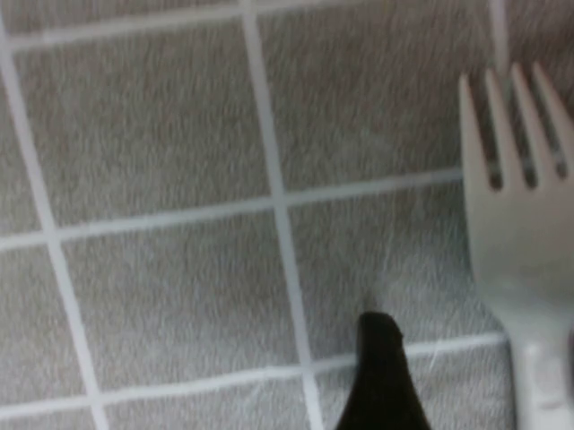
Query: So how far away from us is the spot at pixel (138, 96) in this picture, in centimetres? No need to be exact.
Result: approx. 11 cm
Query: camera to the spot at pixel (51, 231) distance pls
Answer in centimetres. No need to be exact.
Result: approx. 12 cm
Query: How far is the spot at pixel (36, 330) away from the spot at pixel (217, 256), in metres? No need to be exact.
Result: approx. 0.04 m
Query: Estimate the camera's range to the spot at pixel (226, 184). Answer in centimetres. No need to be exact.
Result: approx. 12 cm
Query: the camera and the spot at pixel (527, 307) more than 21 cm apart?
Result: no
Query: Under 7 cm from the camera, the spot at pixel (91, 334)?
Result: no
